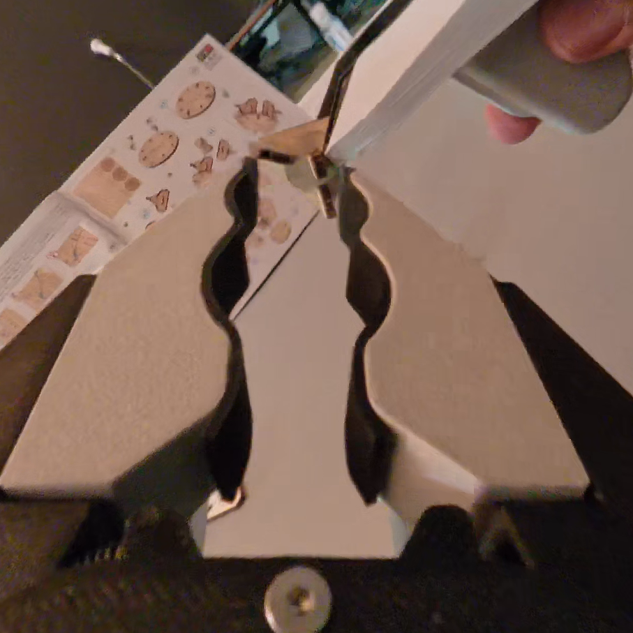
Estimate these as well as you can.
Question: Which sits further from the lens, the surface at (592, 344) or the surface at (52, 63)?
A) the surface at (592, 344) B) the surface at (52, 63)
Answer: B) the surface at (52, 63)

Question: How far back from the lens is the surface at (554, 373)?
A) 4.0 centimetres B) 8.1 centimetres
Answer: B) 8.1 centimetres

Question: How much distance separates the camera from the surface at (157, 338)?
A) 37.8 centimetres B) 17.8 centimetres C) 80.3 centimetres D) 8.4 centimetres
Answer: D) 8.4 centimetres

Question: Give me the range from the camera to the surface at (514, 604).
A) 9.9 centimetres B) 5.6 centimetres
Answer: B) 5.6 centimetres

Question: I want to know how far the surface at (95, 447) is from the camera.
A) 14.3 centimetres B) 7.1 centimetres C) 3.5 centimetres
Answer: B) 7.1 centimetres

